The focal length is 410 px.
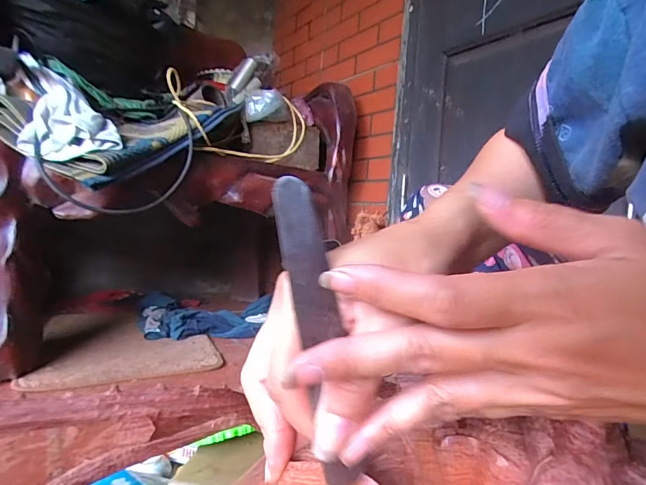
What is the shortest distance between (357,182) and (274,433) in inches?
42.67

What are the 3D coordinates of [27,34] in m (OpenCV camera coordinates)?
(-0.574, -0.408, 0.858)

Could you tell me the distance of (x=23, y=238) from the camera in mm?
1303

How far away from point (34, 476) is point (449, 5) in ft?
3.754

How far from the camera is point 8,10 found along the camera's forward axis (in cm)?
82.3

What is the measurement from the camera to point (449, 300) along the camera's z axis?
0.137m

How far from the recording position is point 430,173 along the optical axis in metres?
1.073

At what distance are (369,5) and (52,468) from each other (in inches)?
49.60

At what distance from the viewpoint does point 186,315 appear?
113.7 cm

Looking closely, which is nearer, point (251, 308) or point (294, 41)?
point (251, 308)

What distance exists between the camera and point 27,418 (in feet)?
0.536

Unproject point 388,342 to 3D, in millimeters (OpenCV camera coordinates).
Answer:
(25, 38, 151)

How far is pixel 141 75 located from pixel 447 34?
0.744 m

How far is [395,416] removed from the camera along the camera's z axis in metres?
0.167

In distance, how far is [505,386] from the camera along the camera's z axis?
0.499 feet

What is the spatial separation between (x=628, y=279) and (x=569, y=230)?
0.026 metres

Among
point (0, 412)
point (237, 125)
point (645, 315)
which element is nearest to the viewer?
point (645, 315)

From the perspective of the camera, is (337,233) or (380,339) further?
(337,233)

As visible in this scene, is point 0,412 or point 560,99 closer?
point 0,412

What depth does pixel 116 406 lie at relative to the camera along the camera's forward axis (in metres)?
0.179

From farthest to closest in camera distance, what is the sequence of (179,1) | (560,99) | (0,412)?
(179,1)
(560,99)
(0,412)

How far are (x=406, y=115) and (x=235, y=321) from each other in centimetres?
74.0

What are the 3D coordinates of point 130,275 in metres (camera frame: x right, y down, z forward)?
(-0.680, 0.120, 1.527)
